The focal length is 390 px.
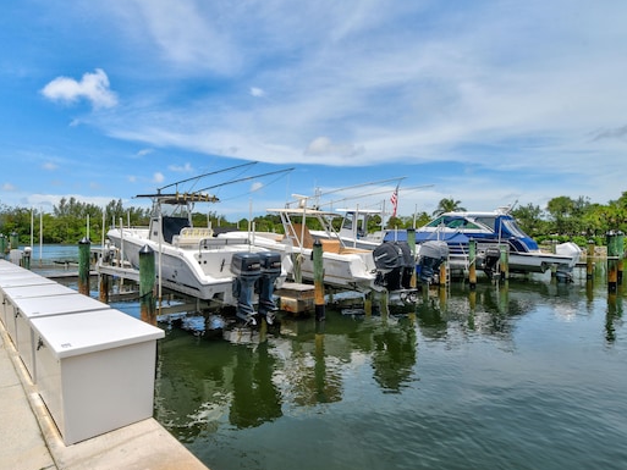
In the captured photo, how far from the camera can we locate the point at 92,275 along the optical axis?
621 inches

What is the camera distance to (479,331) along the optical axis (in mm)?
10886

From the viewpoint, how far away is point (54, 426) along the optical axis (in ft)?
9.14

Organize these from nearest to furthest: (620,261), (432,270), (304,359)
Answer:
(304,359), (432,270), (620,261)

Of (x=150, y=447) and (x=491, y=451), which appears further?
(x=491, y=451)

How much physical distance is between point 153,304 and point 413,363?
5.39 metres

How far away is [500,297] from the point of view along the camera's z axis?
1657cm

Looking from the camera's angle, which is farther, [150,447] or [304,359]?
[304,359]

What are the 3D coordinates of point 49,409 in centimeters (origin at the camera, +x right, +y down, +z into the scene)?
(-208, 138, 295)

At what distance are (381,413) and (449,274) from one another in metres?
14.9

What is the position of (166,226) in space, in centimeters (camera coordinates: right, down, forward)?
(-424, -24, 1109)

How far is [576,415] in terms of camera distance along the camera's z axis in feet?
19.0

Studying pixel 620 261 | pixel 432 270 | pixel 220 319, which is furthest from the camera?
pixel 620 261

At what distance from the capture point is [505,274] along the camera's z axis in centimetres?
1996

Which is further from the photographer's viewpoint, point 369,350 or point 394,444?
point 369,350

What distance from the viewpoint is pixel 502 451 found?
481 centimetres

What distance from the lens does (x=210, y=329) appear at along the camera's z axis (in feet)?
32.9

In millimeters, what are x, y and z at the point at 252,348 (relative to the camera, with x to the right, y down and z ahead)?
(-1367, 2522, 8613)

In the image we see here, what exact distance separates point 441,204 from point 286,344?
58390mm

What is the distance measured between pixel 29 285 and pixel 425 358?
7.33 m

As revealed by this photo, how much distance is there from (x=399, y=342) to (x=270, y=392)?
4350 mm

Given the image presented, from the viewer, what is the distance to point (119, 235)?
1250 cm

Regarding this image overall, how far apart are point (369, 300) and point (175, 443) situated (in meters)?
11.0
